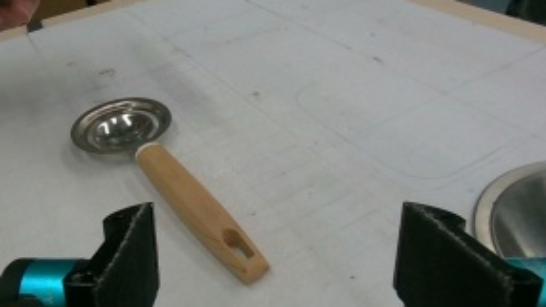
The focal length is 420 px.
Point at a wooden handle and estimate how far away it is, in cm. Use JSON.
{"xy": [197, 206], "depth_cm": 23.1}
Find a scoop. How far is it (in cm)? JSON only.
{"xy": [121, 126], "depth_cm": 32.0}
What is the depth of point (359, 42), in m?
0.399
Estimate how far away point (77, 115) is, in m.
0.349
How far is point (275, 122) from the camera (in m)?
0.313
